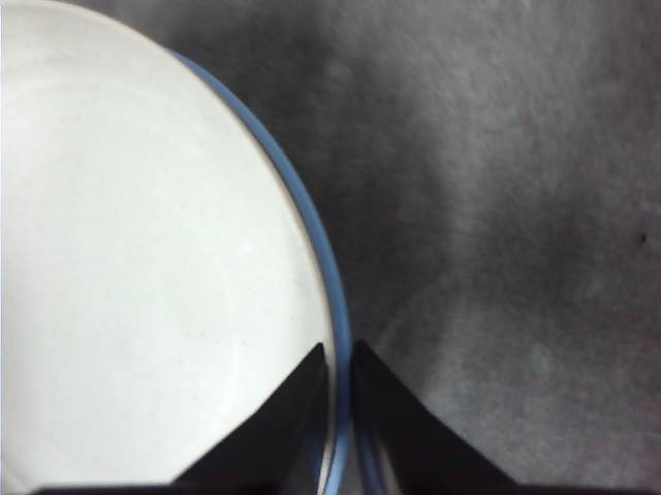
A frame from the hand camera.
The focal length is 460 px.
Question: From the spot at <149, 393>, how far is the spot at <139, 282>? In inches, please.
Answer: 1.5 in

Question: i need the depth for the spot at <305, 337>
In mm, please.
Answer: 139 mm

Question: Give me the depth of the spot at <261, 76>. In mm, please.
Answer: 190 mm

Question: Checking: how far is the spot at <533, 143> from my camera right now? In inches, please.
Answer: 5.9 in

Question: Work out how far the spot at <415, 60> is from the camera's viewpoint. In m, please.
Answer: 0.168 m

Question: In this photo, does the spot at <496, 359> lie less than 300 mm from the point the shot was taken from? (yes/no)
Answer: yes

